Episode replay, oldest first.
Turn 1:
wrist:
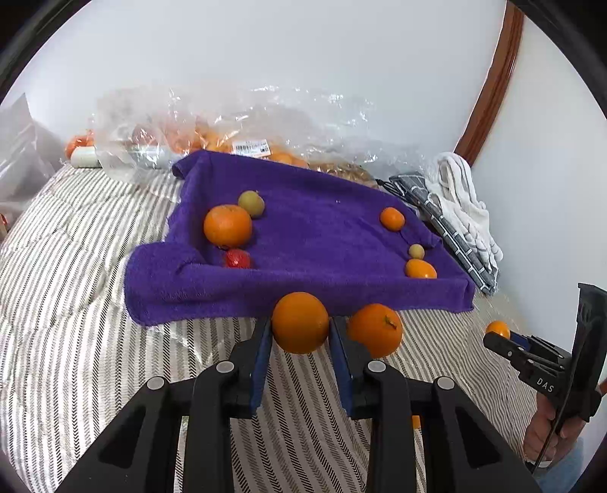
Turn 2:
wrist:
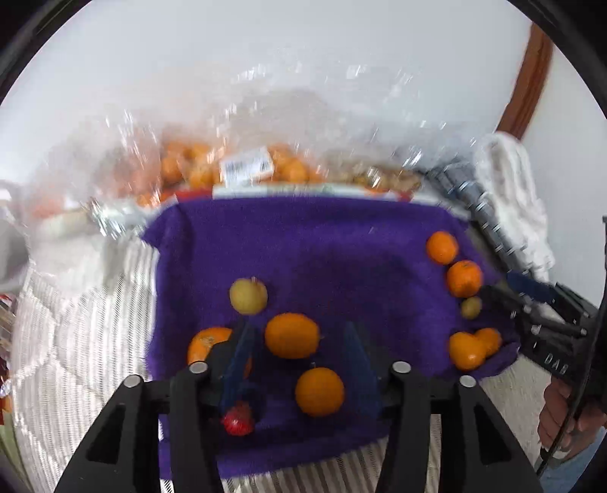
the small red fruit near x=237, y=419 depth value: 108 mm
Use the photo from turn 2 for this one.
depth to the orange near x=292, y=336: 141 mm
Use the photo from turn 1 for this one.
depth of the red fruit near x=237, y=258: 160 mm
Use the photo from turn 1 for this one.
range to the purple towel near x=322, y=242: 247 mm
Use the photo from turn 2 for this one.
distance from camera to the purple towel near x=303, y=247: 215 mm
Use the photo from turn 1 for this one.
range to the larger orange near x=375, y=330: 145 mm
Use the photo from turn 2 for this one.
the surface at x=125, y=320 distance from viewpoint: 147 mm
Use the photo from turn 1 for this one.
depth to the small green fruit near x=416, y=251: 286 mm
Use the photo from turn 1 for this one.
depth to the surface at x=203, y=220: 182 mm
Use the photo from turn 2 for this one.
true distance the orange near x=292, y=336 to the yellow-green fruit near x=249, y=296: 40 mm
